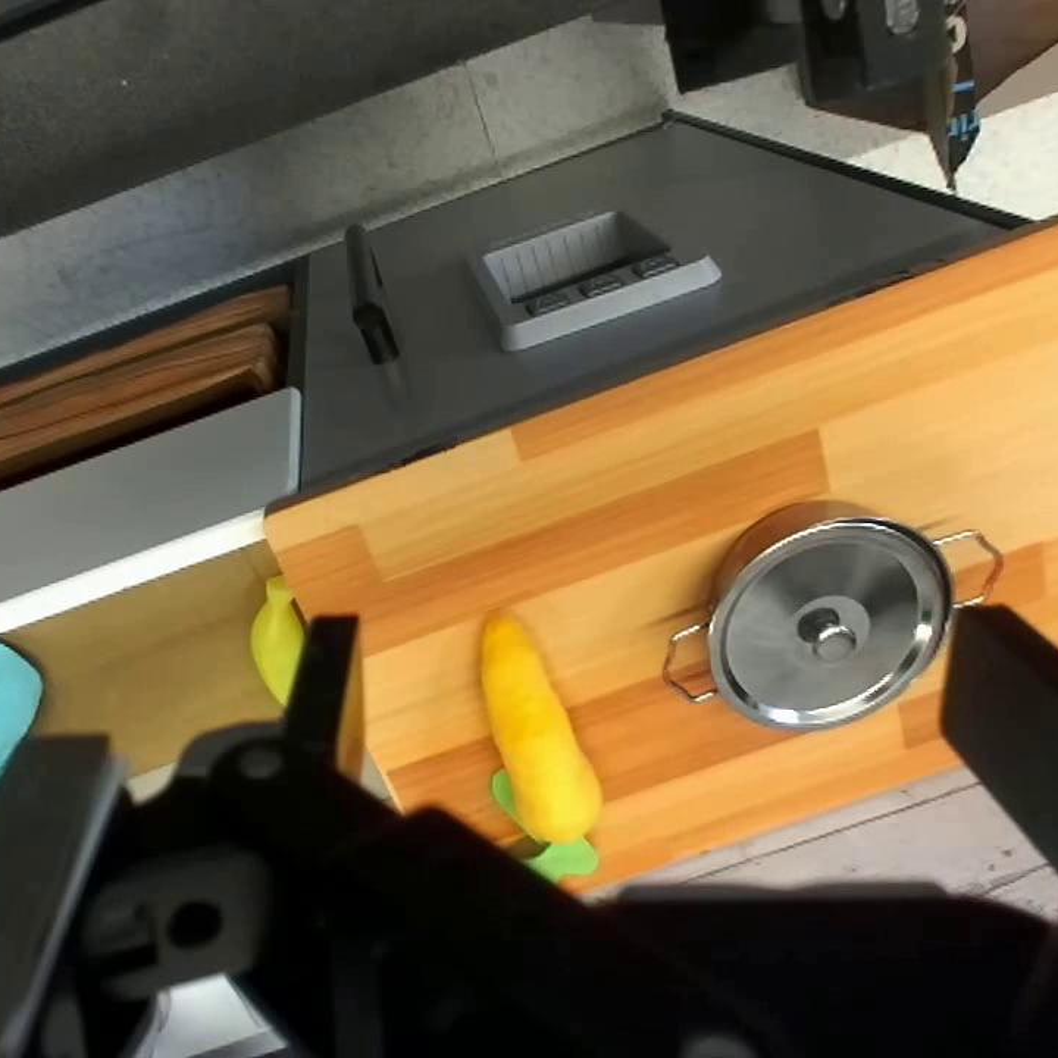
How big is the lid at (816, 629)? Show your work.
True size: about 10.0 cm
Endpoints: (716, 680), (944, 566)
Size in the image = sqrt((944 - 716)^2 + (680 - 566)^2) = 255 px
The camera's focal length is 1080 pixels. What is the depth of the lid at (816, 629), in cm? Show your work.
Depth = focal length * true size / size in the image = 1080 * 10.0 / 255 = 42.4 cm
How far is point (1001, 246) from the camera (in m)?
0.406
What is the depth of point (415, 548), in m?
0.438
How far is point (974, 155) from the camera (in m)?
0.928
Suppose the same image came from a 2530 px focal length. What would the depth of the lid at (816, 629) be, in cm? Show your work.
Depth = focal length * true size / size in the image = 2530 * 10.0 / 255 = 99.2 cm
